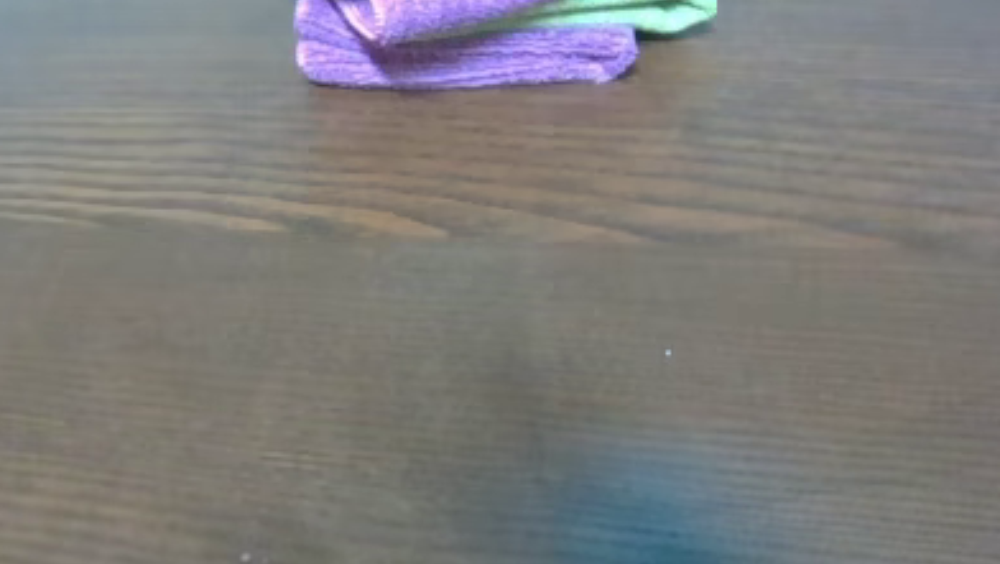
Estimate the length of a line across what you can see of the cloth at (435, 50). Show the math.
Actual size: about 14.1 cm
Edge pixels: (298, 33), (620, 73)
Size in the image = sqrt((620 - 298)^2 + (73 - 33)^2) = 324 px
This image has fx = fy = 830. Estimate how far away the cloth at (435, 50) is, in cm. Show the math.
Distance from the camera = focal length * actual size / size in the image = 830 * 14.1 / 324 = 36.1 cm
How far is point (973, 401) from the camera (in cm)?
24.7
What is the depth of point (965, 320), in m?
0.266
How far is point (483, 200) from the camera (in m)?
0.321
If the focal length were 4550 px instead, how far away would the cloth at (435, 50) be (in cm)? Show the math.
Distance from the camera = focal length * actual size / size in the image = 4550 * 14.1 / 324 = 198.0 cm
